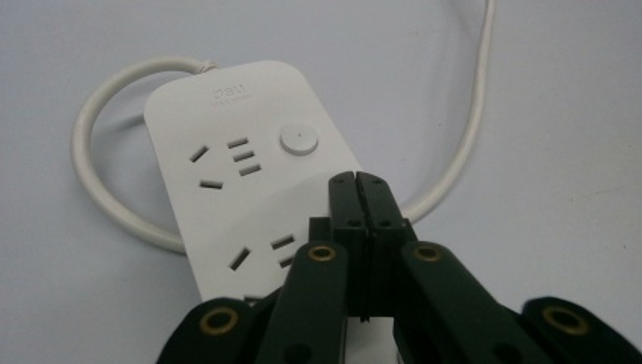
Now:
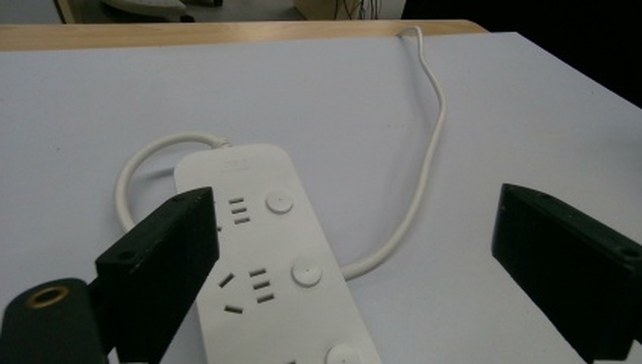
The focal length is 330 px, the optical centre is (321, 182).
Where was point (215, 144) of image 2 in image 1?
[199, 70]
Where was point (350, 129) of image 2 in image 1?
[370, 41]
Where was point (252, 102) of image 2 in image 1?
[241, 18]
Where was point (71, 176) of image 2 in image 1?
[16, 136]
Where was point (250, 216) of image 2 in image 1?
[261, 162]
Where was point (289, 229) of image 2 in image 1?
[319, 175]
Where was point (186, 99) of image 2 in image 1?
[156, 22]
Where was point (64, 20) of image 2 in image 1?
out of view
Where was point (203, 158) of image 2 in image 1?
[183, 88]
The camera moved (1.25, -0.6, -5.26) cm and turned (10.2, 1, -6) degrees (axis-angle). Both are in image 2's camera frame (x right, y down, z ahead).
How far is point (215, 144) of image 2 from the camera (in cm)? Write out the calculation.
Match in image 1: (199, 70)
Lens distortion: small
Without the rotation = (199, 70) rotated by (-10.2, -1, 6) degrees = (207, 120)
Disparity in y = 120 - 144 = -24 px
Pixels from centre = 120 - 182 = -62 px
Depth = (focal length · move down - pixels from centre · move ahead) / disparity = (330 · (-0.6) - (-62) · (-5.26)) / (-24) = (-198 - 326.12) / (-24) = -524.12 / (-24) = 21.8 cm
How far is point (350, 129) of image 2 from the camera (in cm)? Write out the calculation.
Match in image 1: (370, 41)
Lens distortion: small
Without the rotation = (370, 41) rotated by (-10.2, -1, 6) degrees = (372, 112)
Disparity in x = 372 - 350 = 22 px
Pixels from centre = 372 - 321 = 51 px
Depth = (focal length · move right - pixels from centre · move ahead) / disparity = (330 · 1.25 - 51 · (-5.26)) / 22 = (412.5 - (-268.26)) / 22 = 680.76 / 22 = 30.9 cm
